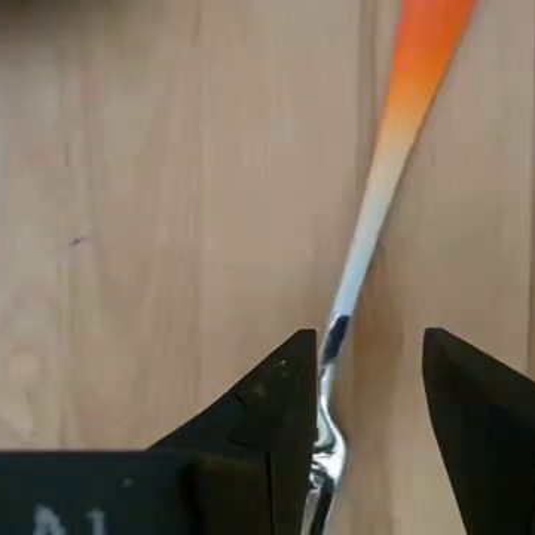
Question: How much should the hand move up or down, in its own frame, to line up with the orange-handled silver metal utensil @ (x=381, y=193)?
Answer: 2.9cm up.

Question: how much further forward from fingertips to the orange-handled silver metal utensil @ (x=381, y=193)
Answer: 4.5cm.

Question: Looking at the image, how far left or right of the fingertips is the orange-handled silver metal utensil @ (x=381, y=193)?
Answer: 0.7cm to the right.

